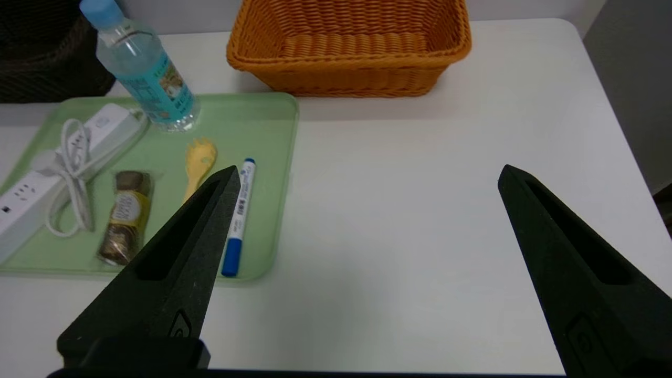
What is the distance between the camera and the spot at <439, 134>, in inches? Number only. 16.6
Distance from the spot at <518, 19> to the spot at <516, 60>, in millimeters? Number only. 97
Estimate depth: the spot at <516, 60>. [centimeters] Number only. 47.4
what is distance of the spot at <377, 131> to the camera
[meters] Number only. 0.433
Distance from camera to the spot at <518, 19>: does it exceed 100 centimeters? no
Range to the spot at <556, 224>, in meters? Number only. 0.087
